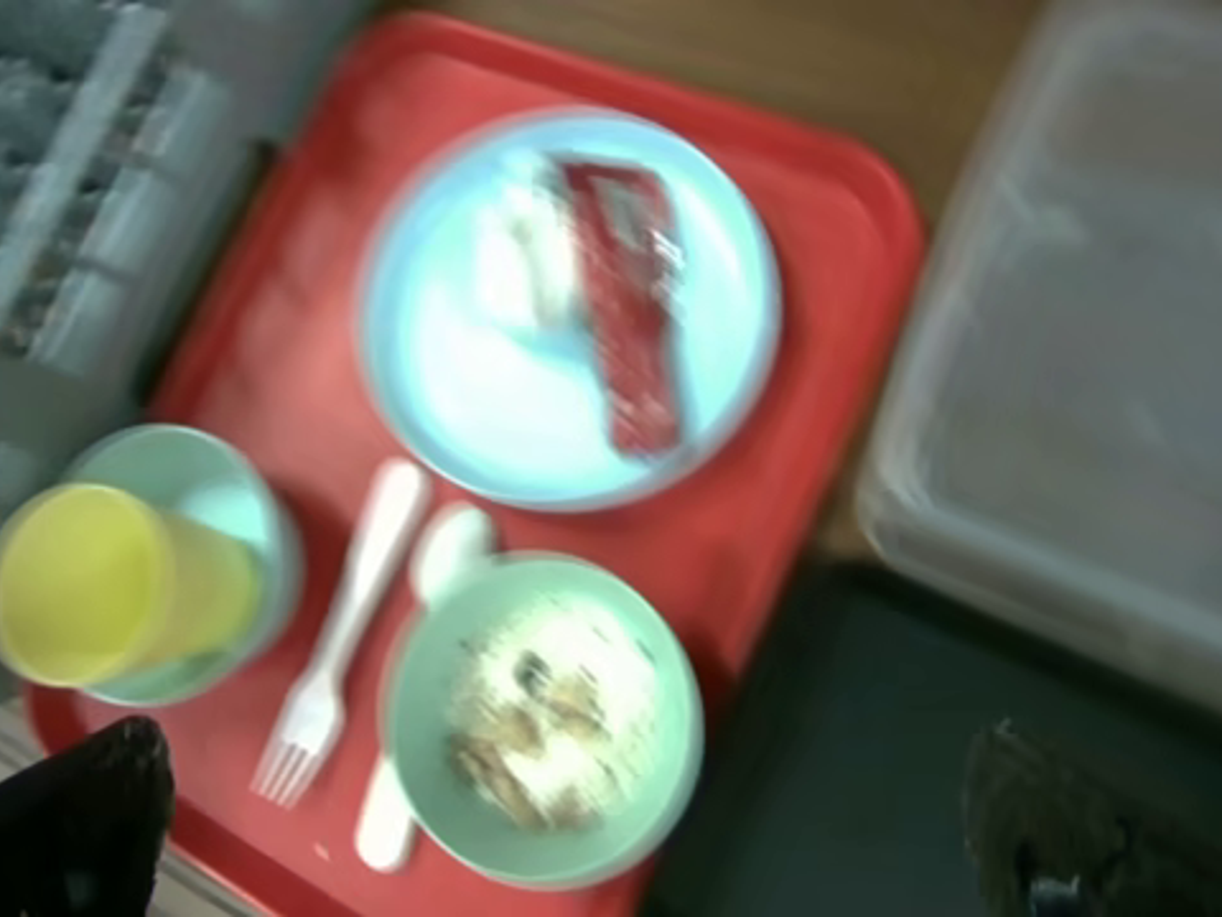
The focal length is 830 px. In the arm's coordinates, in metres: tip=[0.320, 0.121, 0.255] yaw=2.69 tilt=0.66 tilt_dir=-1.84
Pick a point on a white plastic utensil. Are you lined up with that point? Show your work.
White plastic utensil: at (400, 492)
Where the gripper would land if lowered straight down: (655, 674)
Error right in the picture ≈ -0.114 m
Error up in the picture ≈ 0.078 m
Picture right, in the arm's axes = (cos(yaw), sin(yaw)) = (cos(2.69), sin(2.69)) = (-0.900, 0.436)
Picture up, in the arm's axes = (-sin(yaw), cos(yaw)) = (-0.436, -0.900)
Move = error right × picture right + error up × picture up = -0.114 × (-0.900, 0.436) + 0.078 × (-0.436, -0.900) = (0.069, -0.120) m
Target = tip + move = (0.320, 0.121) + (0.069, -0.120) = (0.389, 0.001) m
Distance to move = √(0.069² + (-0.120)²) = 0.138 m
Lined up (within 0.02 m)? 0.138 ≥ 0.02, so no
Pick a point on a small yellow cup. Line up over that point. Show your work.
Small yellow cup: at (118, 584)
Where the gripper would land if lowered straight down: (655, 674)
Error right in the picture ≈ -0.214 m
Error up in the picture ≈ 0.034 m
Picture right, in the arm's axes = (cos(yaw), sin(yaw)) = (cos(2.69), sin(2.69)) = (-0.900, 0.436)
Picture up, in the arm's axes = (-sin(yaw), cos(yaw)) = (-0.436, -0.900)
Move = error right × picture right + error up × picture up = -0.214 × (-0.900, 0.436) + 0.034 × (-0.436, -0.900) = (0.178, -0.124) m
Target = tip + move = (0.320, 0.121) + (0.178, -0.124) = (0.498, -0.003) m
Distance to move = √(0.178² + (-0.124)²) = 0.217 m
Lined up before the move (within 0.02 m)? 0.217 ≥ 0.02, so no
